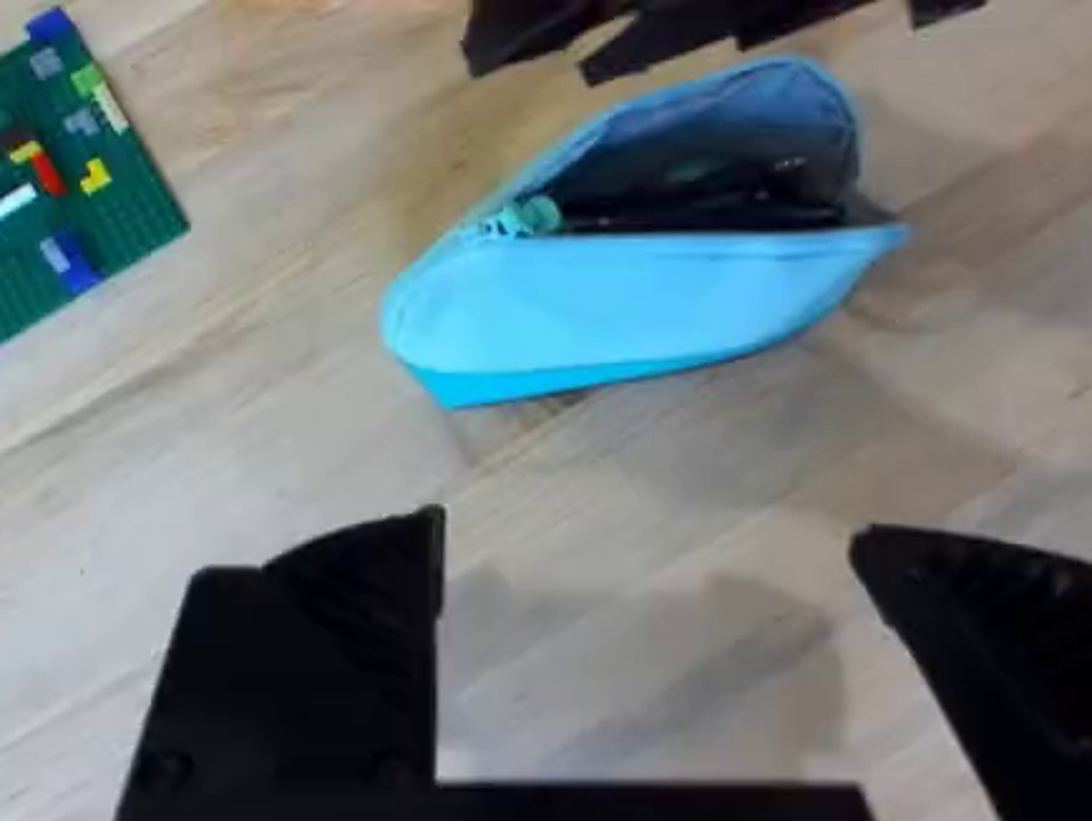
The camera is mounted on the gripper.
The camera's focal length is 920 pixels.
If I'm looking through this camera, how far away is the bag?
Roughly 0.369 m from the viewpoint.

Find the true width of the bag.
About 0.120 m, judging by the image.

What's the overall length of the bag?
Best guess, 0.228 m.

